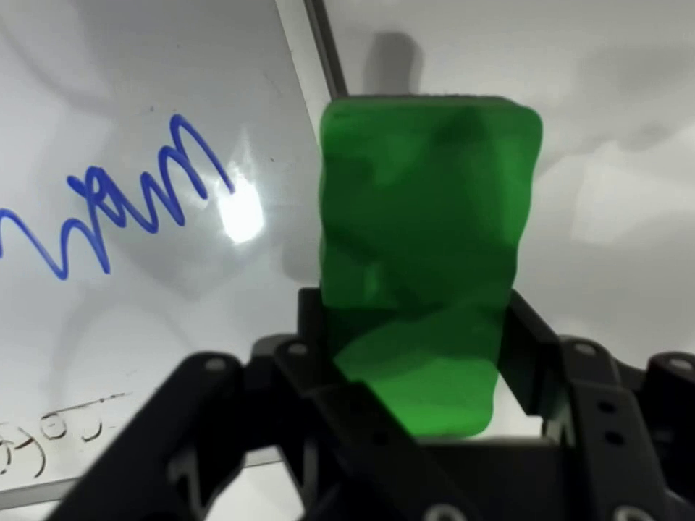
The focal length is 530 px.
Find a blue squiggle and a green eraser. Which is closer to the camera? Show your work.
Blue squiggle: pixel (96, 187), depth ≈ 24.8 cm
Green eraser: pixel (431, 156), depth ≈ 13.3 cm
Compare the depths: 13.3 < 24.8
Closer: green eraser
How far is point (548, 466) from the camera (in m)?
0.090
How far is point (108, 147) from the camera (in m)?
0.240
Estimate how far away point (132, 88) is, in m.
0.229
